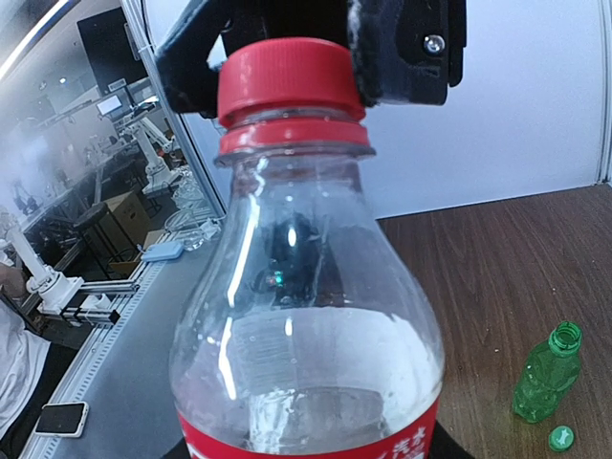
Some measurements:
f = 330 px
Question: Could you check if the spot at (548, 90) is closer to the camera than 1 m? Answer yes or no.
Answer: yes

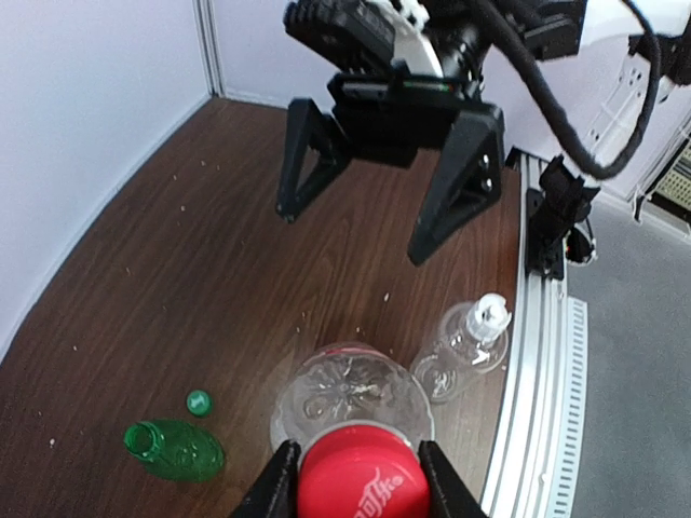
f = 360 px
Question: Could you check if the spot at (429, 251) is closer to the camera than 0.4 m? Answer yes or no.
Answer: yes

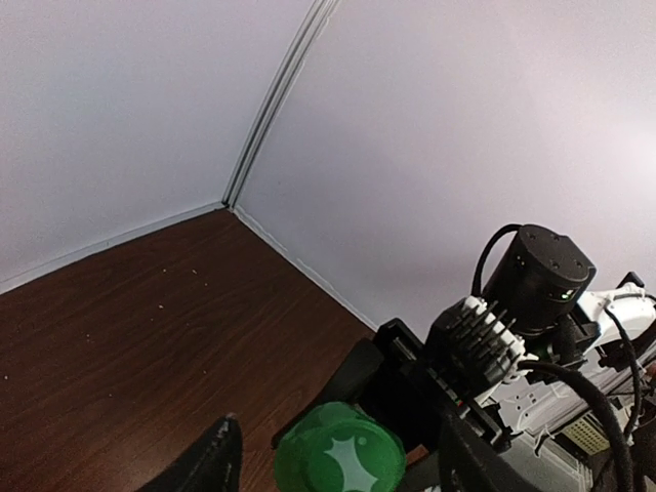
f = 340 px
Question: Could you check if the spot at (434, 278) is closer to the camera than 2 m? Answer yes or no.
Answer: yes

